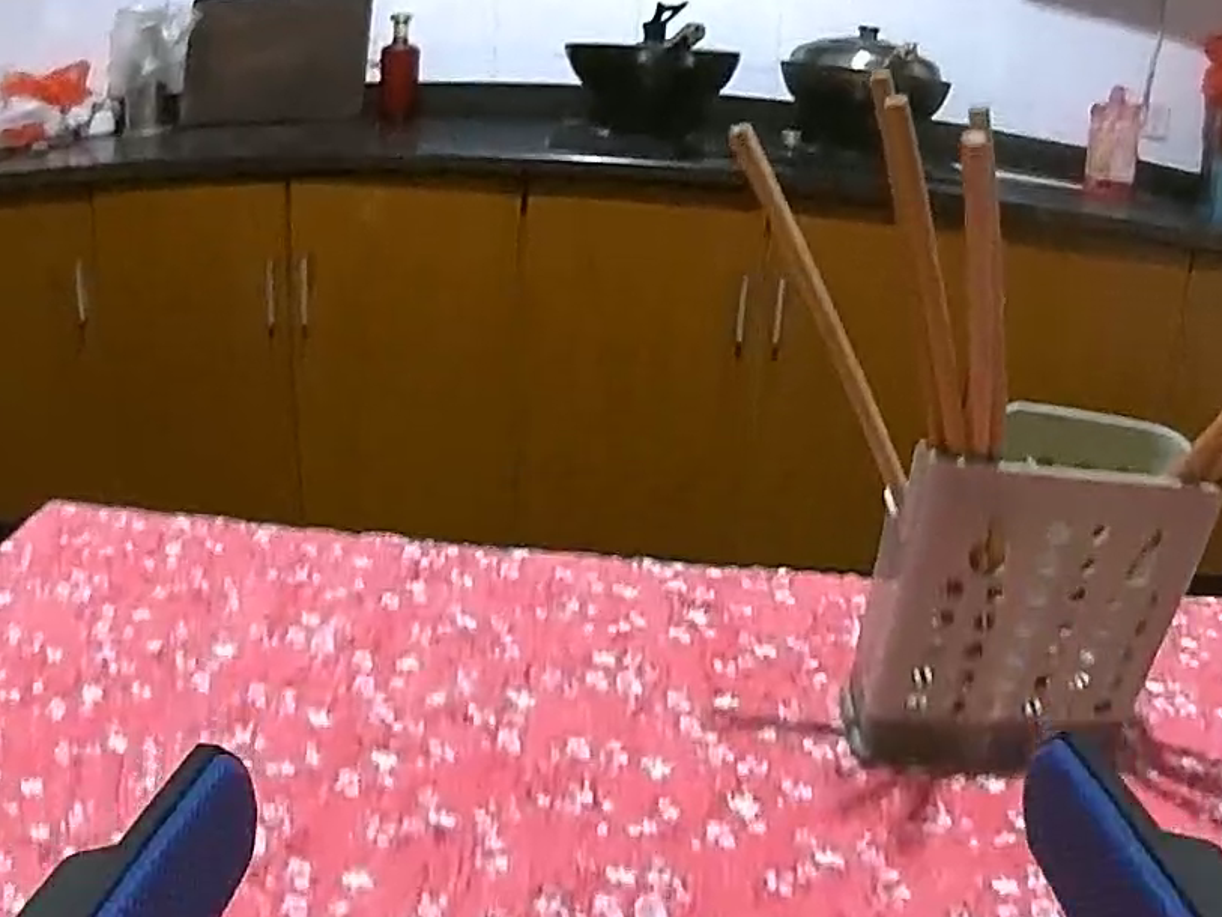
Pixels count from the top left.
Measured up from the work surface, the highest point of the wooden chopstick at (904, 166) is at twenty-five centimetres.
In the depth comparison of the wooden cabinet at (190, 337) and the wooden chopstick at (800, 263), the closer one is the wooden chopstick.
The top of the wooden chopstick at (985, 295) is twenty-five centimetres above the work surface.
